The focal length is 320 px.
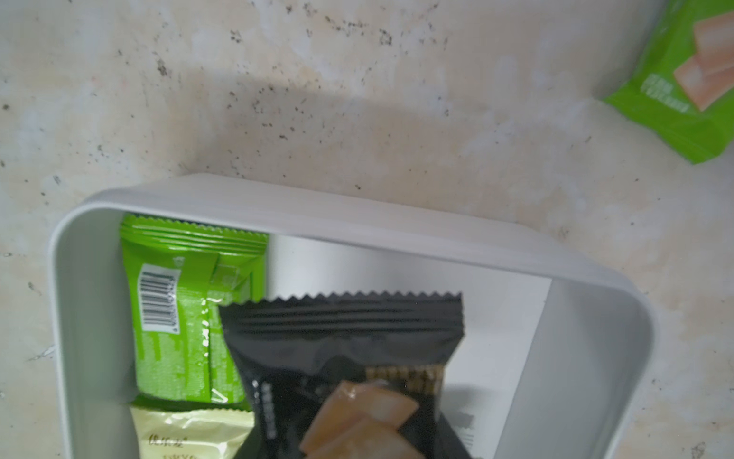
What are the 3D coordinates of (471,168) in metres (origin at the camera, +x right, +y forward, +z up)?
(0.045, 0.140, 0.024)

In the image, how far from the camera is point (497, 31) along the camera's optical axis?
4.99 inches

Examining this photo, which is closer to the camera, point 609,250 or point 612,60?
point 612,60

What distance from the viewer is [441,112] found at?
134 mm

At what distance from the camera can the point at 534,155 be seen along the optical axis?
0.458 feet

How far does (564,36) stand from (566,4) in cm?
1.0

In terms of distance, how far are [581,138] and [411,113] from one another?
0.237 ft

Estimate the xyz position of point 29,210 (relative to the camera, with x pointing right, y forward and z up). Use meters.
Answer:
(-0.158, 0.141, 0.008)

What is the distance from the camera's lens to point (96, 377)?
107mm

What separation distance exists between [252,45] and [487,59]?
0.309 ft

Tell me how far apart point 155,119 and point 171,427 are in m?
0.12

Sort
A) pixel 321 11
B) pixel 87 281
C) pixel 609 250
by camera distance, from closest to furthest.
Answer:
pixel 87 281 → pixel 321 11 → pixel 609 250

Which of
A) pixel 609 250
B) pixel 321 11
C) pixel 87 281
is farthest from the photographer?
pixel 609 250

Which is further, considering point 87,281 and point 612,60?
point 612,60

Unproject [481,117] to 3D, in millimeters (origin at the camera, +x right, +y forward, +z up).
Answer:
(47, 135, 43)

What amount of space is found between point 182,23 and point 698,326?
0.27 meters

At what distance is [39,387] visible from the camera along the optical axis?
0.544 feet

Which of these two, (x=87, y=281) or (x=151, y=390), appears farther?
(x=151, y=390)

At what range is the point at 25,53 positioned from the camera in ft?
0.41

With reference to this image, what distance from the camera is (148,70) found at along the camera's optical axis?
0.13m

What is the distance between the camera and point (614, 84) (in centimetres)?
13.3

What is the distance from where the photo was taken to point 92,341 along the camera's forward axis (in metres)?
0.10
